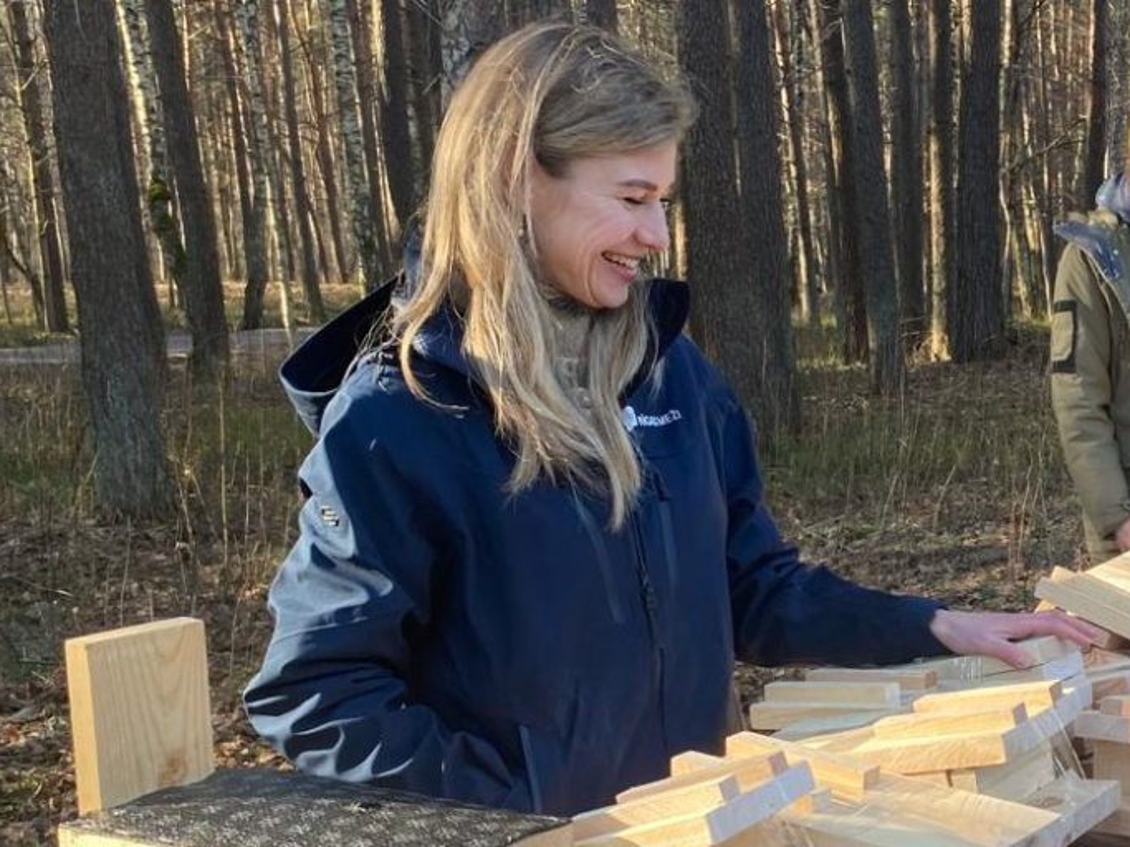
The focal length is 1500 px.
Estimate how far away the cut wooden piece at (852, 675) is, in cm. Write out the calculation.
Opposite edges: (808, 670), (937, 683)
Real size ≈ 22.2 cm
Size in the image = √((937 - 808)² + (683 - 670)²) = 130 px
Distance from the camera = focal length × real size / size in the image = 1500 × 22.2 / 130 = 256.2 cm
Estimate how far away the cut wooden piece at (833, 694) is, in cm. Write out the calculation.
Opposite edges: (763, 692), (903, 696)
Real size ≈ 23.0 cm
Size in the image = √((903 - 763)² + (696 - 692)²) = 140 px
Distance from the camera = focal length × real size / size in the image = 1500 × 23.0 / 140 = 246.4 cm
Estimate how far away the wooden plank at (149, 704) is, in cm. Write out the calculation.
Opposite edges: (140, 624), (139, 797)
Real size ≈ 18.3 cm
Size in the image = √((140 - 139)² + (797 - 624)²) = 173 px
Distance from the camera = focal length × real size / size in the image = 1500 × 18.3 / 173 = 158.7 cm
